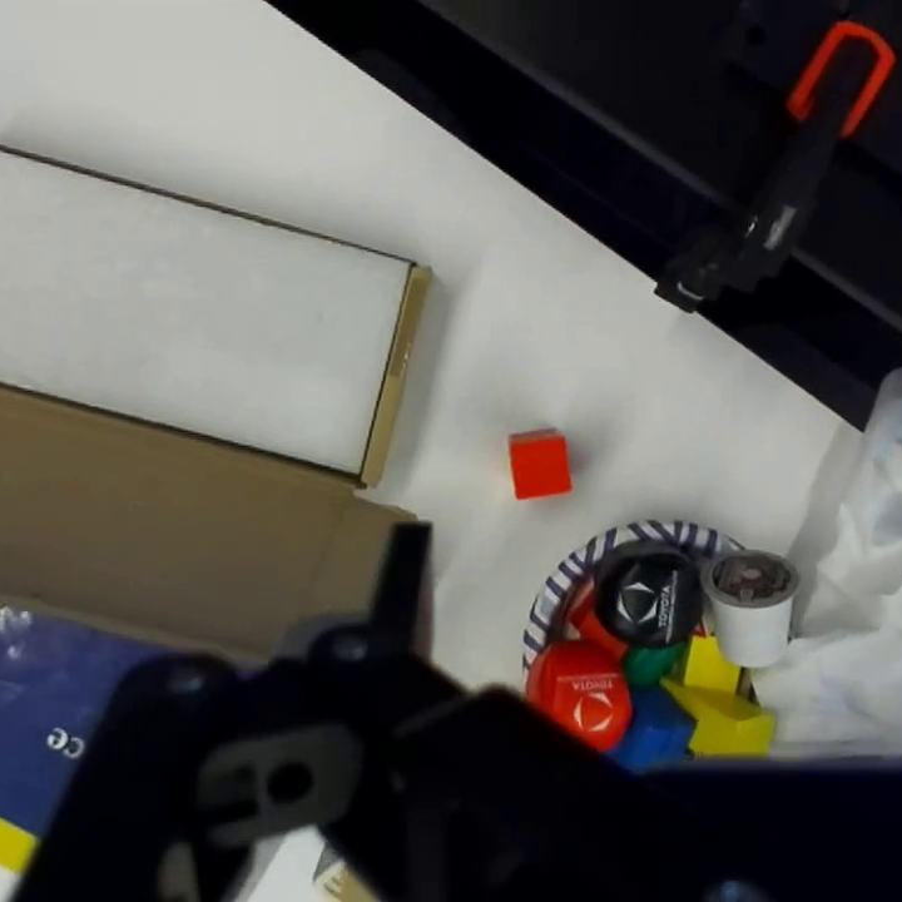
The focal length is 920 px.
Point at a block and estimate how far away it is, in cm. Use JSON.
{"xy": [540, 459], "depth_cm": 48.0}
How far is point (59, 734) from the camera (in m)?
0.50
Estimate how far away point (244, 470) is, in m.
0.48
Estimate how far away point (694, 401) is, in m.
0.53
